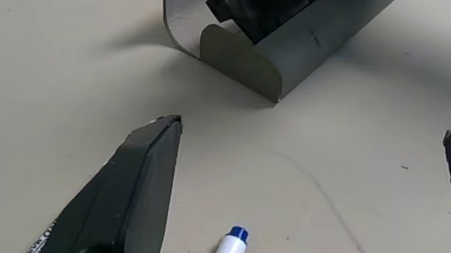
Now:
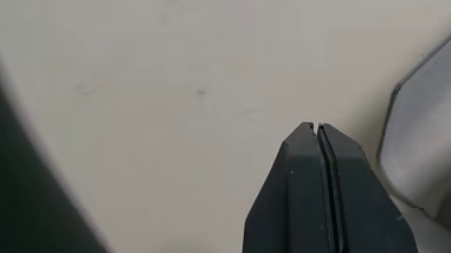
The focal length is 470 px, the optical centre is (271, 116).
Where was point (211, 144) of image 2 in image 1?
[54, 25]
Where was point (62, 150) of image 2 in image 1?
out of view
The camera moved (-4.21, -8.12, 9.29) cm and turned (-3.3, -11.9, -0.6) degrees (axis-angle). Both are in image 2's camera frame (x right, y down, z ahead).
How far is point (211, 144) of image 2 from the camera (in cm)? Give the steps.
In image 1: (54, 25)
Lens distortion: small
Without the rotation = (54, 25) rotated by (3.3, 11.9, 0.6) degrees = (163, 2)
Shift in y = 2 − 144 = -142 px
Pixels from centre = 2 − 116 = -114 px
Depth = (focal length × move down − pixels from centre × move ahead) / shift = (470 × (-8.12) − (-114) × 9.29) / (-142) = (-3816.4 − (-1059.06)) / (-142) = -2757.34 / (-142) = 19.4 cm
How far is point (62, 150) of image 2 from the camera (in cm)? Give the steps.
In image 1: out of view, so can't triangulate
Depth ≈ 20.1 cm
